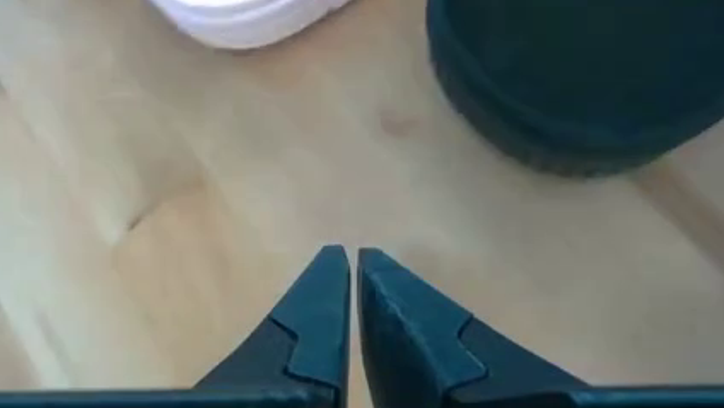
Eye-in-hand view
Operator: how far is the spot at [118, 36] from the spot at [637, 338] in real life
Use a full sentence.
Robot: From the spot at [637, 338] to the spot at [118, 36] it is 0.187 m.
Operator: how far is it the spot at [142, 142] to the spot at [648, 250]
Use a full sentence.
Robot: As the crow flies, the spot at [142, 142] to the spot at [648, 250] is 0.155 m.
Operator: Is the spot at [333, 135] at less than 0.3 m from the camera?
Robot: Yes.
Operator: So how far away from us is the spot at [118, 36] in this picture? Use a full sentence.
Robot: The distance between the lens and the spot at [118, 36] is 0.189 m.
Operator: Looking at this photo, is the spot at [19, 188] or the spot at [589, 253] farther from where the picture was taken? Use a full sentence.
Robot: In this photo, of the spot at [19, 188] and the spot at [589, 253], the more distant one is the spot at [19, 188].
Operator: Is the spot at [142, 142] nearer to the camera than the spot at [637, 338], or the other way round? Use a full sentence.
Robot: Weighing the spot at [637, 338] against the spot at [142, 142] for camera distance, the nearer is the spot at [637, 338].
